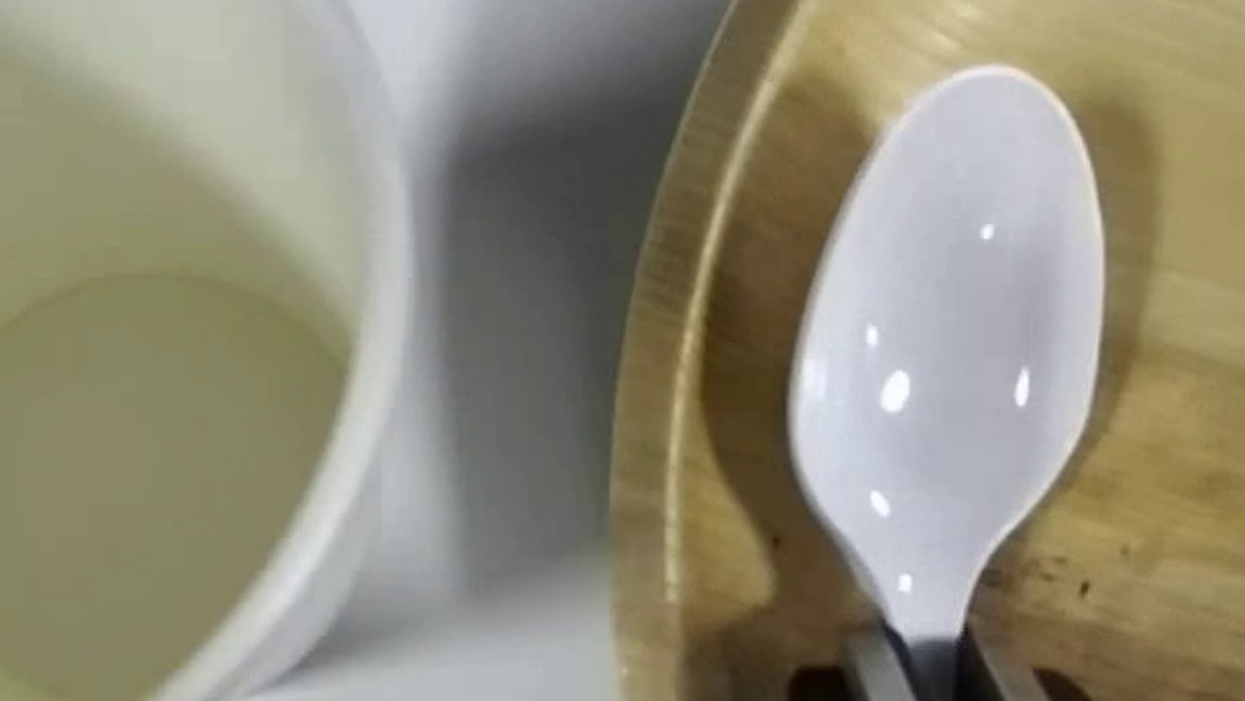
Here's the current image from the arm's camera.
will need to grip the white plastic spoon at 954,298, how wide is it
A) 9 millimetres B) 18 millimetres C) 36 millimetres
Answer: C
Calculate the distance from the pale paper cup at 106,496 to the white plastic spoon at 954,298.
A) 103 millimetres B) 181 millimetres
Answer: A
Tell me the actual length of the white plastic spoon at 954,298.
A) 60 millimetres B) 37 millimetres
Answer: A
